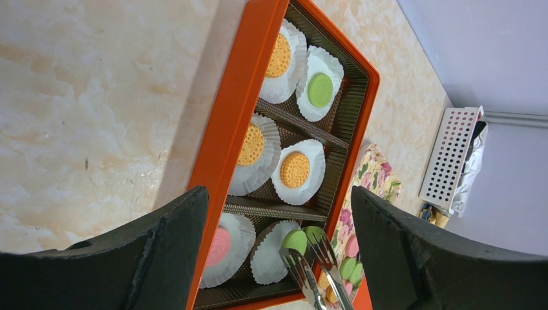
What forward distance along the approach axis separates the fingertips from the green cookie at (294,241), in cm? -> The green cookie at (294,241) is 6.7cm ahead.
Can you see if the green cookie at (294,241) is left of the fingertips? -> No
